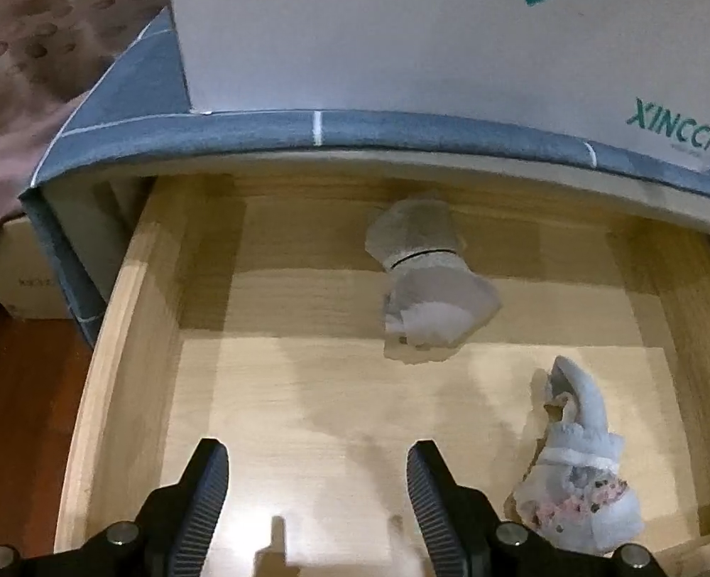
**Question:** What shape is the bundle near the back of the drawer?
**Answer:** Like an hourglass, narrow in the middle

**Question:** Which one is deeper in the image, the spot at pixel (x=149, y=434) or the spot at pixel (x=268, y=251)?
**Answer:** the spot at pixel (x=268, y=251)

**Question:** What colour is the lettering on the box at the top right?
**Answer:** The lettering on the box is green.

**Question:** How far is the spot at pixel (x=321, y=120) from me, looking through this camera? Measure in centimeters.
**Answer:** 17.8 cm

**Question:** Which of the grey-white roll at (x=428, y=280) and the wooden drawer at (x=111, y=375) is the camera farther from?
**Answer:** the grey-white roll

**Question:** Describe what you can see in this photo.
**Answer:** An open wooden drawer holds two small bundles of pale fabric, one near the back and one near the front right. Above it, a pale box with printed lettering rests on a cloth-covered surface. Two dark gripper fingers reach in from the bottom edge.

